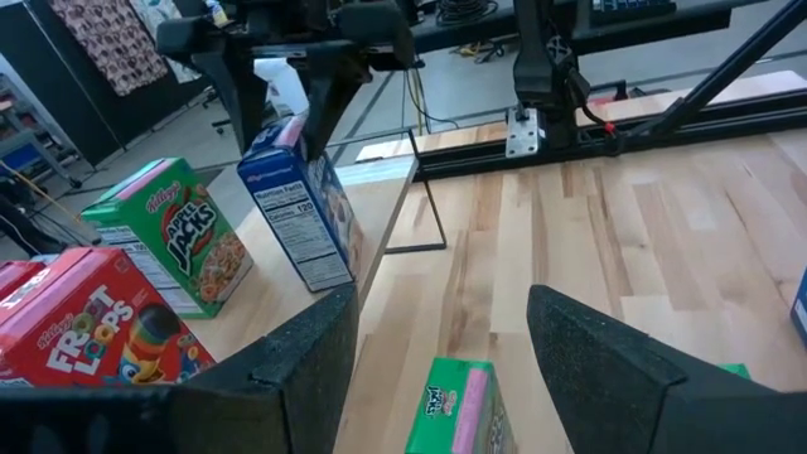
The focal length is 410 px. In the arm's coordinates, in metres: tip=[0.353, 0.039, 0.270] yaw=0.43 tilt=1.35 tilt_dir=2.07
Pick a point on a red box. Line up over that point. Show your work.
Red box: at (93, 332)
Spot straight below the gripper: below the picture
Offset right in the picture ≈ -0.187 m
Offset up in the picture ≈ 0.064 m
Picture right, in the arm's axes = (cos(yaw), sin(yaw)) = (cos(0.43), sin(0.43)) = (0.909, 0.417)
Picture up, in the arm's axes = (-sin(yaw), cos(yaw)) = (-0.417, 0.909)
Move = offset right × picture right + offset up × picture up = -0.187 × (0.909, 0.417) + 0.064 × (-0.417, 0.909) = (-0.197, -0.020) m
New position = tip + move = (0.353, 0.039) + (-0.197, -0.020) = (0.156, 0.019) m
Distance to move = √((-0.197)² + (-0.020)²) = 0.198 m
Lined up before moving (within 0.02 m)? 0.198 ≥ 0.02, so no
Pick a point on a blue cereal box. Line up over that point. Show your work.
Blue cereal box: at (295, 189)
Spot straight below the gripper: below the picture
Offset right in the picture ≈ -0.097 m
Offset up in the picture ≈ 0.165 m
Picture right, in the arm's axes = (cos(yaw), sin(yaw)) = (cos(0.43), sin(0.43)) = (0.909, 0.417)
Picture up, in the arm's axes = (-sin(yaw), cos(yaw)) = (-0.417, 0.909)
Move = offset right × picture right + offset up × picture up = -0.097 × (0.909, 0.417) + 0.165 × (-0.417, 0.909) = (-0.157, 0.110) m
New position = tip + move = (0.353, 0.039) + (-0.157, 0.110) = (0.196, 0.149) m
Distance to move = √((-0.157)² + 0.110²) = 0.192 m
Lined up before moving (within 0.02 m)? 0.192 ≥ 0.02, so no
